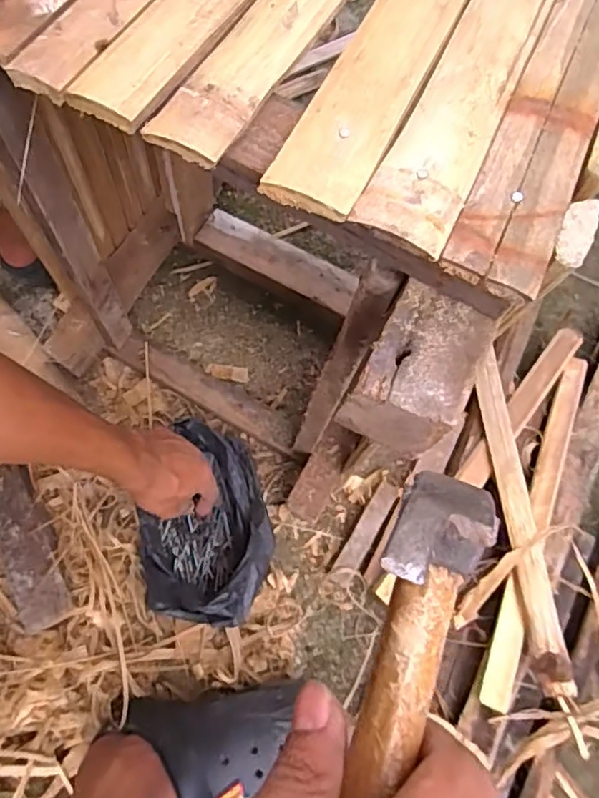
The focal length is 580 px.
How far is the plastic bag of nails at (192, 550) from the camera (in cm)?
61.2
